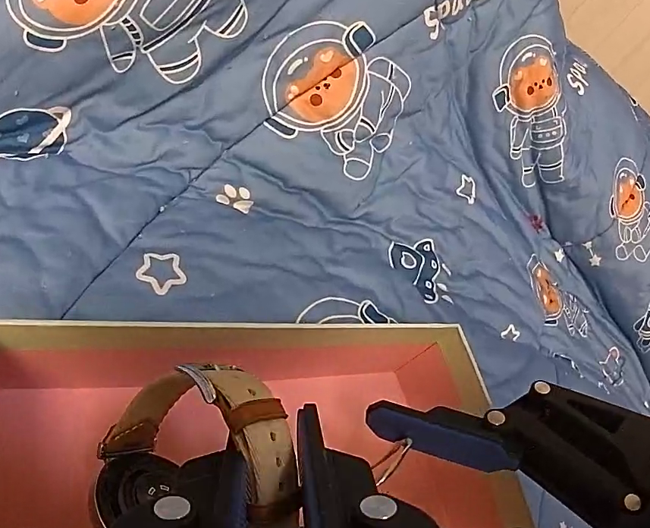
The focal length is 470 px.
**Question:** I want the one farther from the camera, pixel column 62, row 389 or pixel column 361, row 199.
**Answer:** pixel column 361, row 199

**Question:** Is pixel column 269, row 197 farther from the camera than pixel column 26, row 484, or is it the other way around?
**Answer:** pixel column 269, row 197

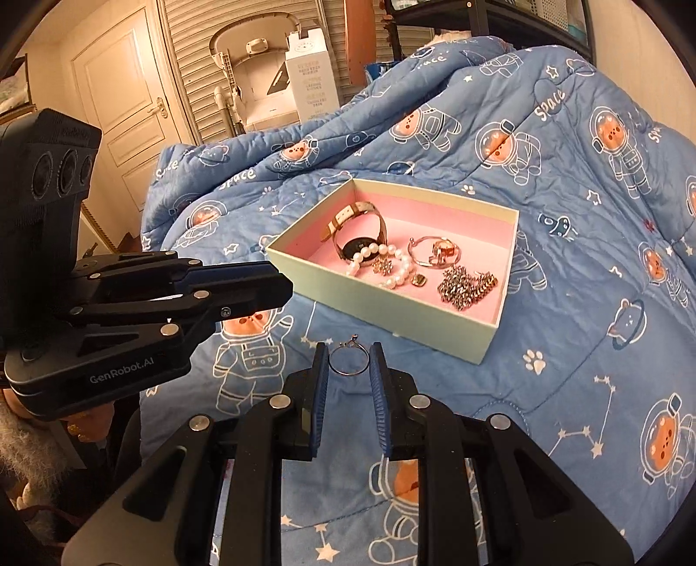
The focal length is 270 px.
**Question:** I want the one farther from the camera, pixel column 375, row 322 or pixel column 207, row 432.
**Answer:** pixel column 375, row 322

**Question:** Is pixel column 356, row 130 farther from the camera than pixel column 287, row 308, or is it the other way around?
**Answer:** pixel column 356, row 130

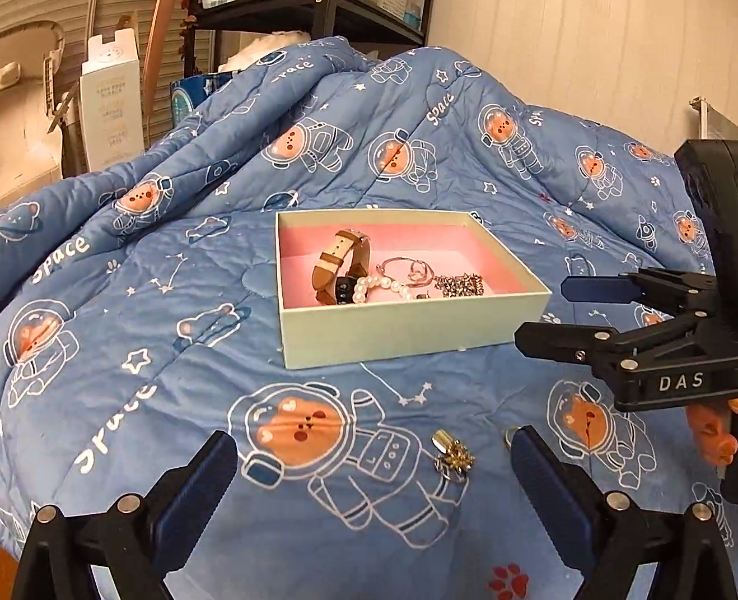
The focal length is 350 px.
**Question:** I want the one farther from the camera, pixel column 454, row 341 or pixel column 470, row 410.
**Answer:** pixel column 454, row 341

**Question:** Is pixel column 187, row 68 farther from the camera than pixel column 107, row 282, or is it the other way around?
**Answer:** pixel column 187, row 68

